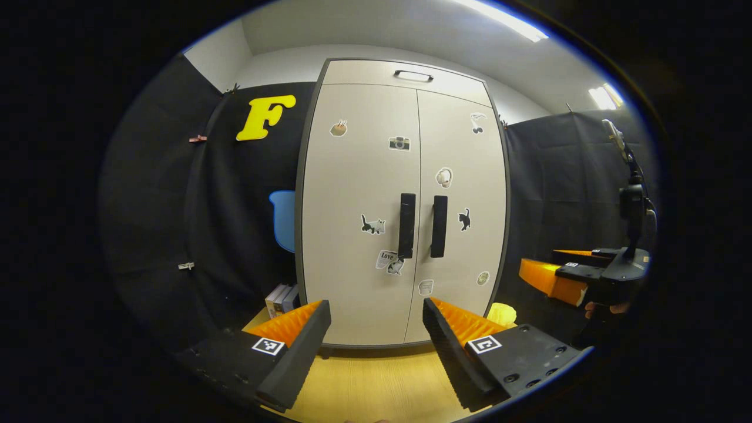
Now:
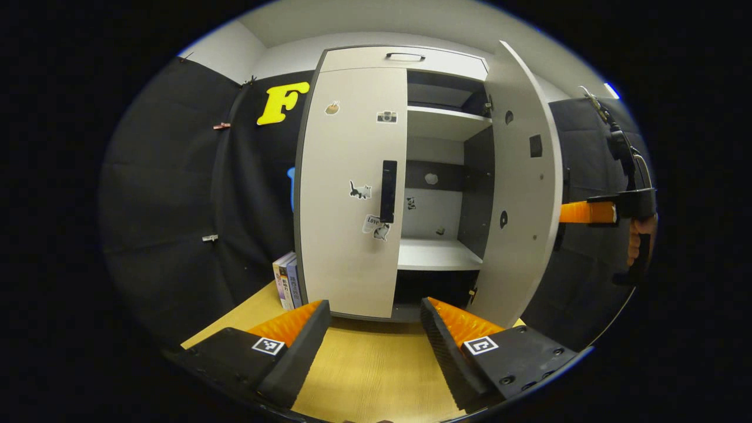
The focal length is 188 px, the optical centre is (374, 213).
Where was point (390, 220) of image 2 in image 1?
[408, 255]
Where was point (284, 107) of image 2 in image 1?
[267, 122]
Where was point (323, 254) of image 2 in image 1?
[331, 292]
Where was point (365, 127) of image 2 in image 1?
[376, 153]
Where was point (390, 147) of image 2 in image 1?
[404, 177]
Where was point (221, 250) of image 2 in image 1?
[198, 280]
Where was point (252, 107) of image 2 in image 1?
[232, 119]
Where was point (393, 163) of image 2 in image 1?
[412, 196]
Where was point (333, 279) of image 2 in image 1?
[341, 312]
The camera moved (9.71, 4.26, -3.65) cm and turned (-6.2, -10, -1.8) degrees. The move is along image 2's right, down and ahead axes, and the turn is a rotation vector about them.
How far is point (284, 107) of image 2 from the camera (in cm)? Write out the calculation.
Match in image 1: (267, 122)
Lens distortion: too large to triangulate
Depth ≈ 77.5 cm
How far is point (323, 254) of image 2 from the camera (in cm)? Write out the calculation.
Match in image 1: (331, 292)
Lens distortion: too large to triangulate
Depth ≈ 46.0 cm
